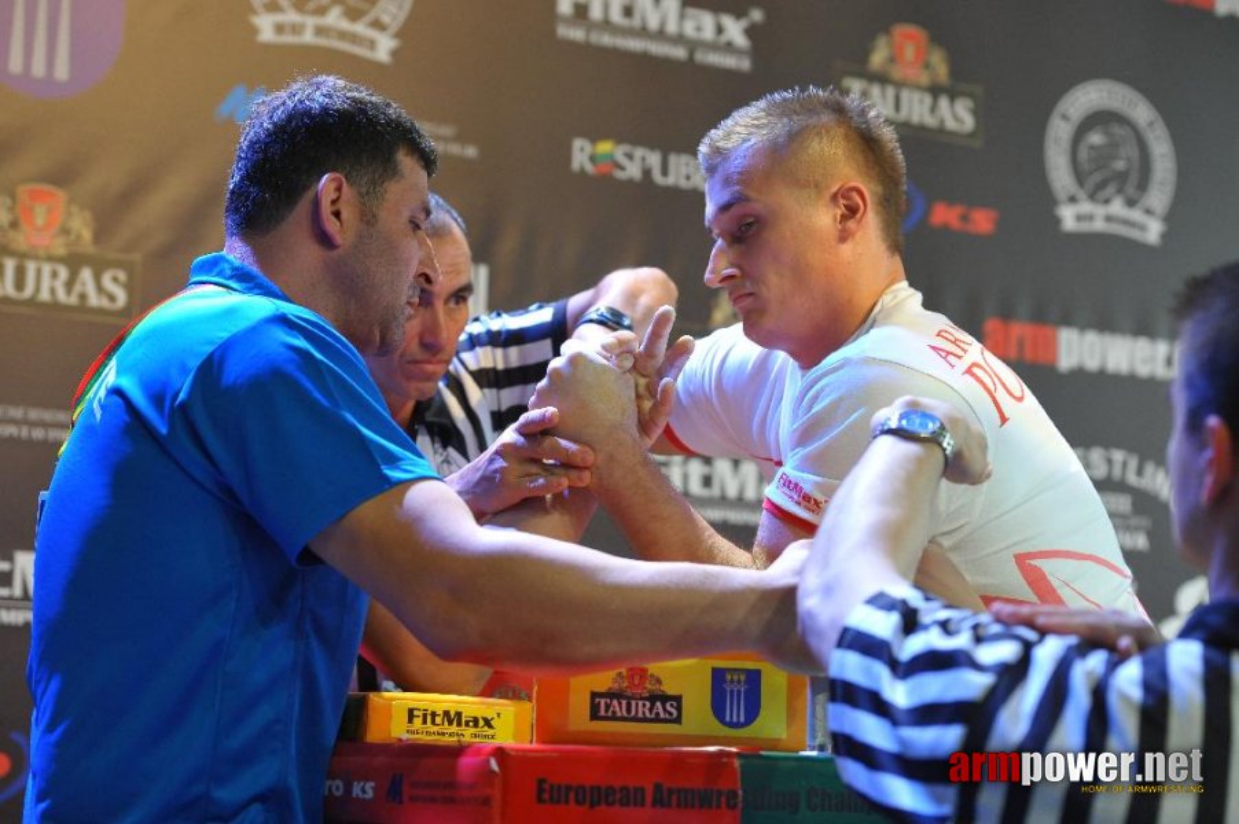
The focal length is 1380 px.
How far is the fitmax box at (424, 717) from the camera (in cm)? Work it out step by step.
Edge pixels: (342, 719), (533, 719)
Physical span: about 20.9 cm
Apparent span = 533 - 342 = 191 px
Depth = focal length * physical span / apparent span = 1380 * 20.9 / 191 = 151.0 cm
